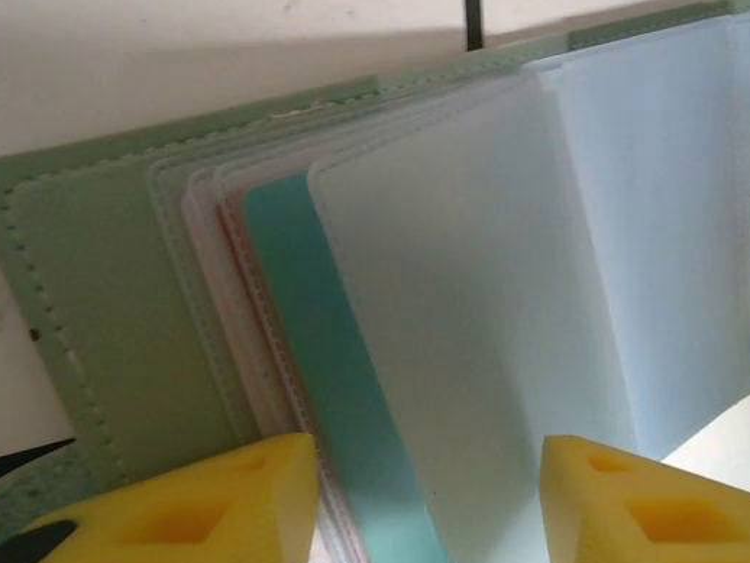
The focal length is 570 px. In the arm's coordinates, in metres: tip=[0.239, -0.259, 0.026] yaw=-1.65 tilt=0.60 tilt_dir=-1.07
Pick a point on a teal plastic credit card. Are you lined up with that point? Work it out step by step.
Teal plastic credit card: at (323, 365)
Where the gripper would land if it went straight down: (401, 436)
Error right in the picture ≈ -0.014 m
Error up in the picture ≈ 0.016 m
Picture right, in the arm's axes = (cos(yaw), sin(yaw)) = (cos(-1.65), sin(-1.65)) = (-0.079, -0.997)
Picture up, in the arm's axes = (-sin(yaw), cos(yaw)) = (0.997, -0.079)
Move = error right × picture right + error up × picture up = -0.014 × (-0.079, -0.997) + 0.016 × (0.997, -0.079) = (0.017, 0.013) m
Goal = tip + move = (0.239, -0.259) + (0.017, 0.013) = (0.256, -0.246) m
Length of the move = √(0.017² + 0.013²) = 0.021 m
Lined up (within 0.02 m)? 0.021 ≥ 0.02, so no
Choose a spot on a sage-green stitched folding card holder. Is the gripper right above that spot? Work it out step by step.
Sage-green stitched folding card holder: at (91, 293)
Where the gripper would land if it went straight down: (401, 436)
Error right in the picture ≈ -0.047 m
Error up in the picture ≈ 0.030 m
Picture right, in the arm's axes = (cos(yaw), sin(yaw)) = (cos(-1.65), sin(-1.65)) = (-0.079, -0.997)
Picture up, in the arm's axes = (-sin(yaw), cos(yaw)) = (0.997, -0.079)
Move = error right × picture right + error up × picture up = -0.047 × (-0.079, -0.997) + 0.030 × (0.997, -0.079) = (0.034, 0.044) m
Goal = tip + move = (0.239, -0.259) + (0.034, 0.044) = (0.273, -0.215) m
Length of the move = √(0.034² + 0.044²) = 0.056 m
Lined up (within 0.02 m)? 0.056 ≥ 0.02, so no
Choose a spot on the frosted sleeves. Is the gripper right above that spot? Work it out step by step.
Frosted sleeves: at (540, 337)
Where the gripper would land if it went straight down: (401, 436)
Error right in the picture ≈ 0.030 m
Error up in the picture ≈ 0.013 m
Picture right, in the arm's axes = (cos(yaw), sin(yaw)) = (cos(-1.65), sin(-1.65)) = (-0.079, -0.997)
Picture up, in the arm's axes = (-sin(yaw), cos(yaw)) = (0.997, -0.079)
Move = error right × picture right + error up × picture up = 0.030 × (-0.079, -0.997) + 0.013 × (0.997, -0.079) = (0.011, -0.031) m
Goal = tip + move = (0.239, -0.259) + (0.011, -0.031) = (0.250, -0.290) m
Length of the move = √(0.011² + (-0.031)²) = 0.033 m
Lined up (within 0.02 m)? 0.033 ≥ 0.02, so no
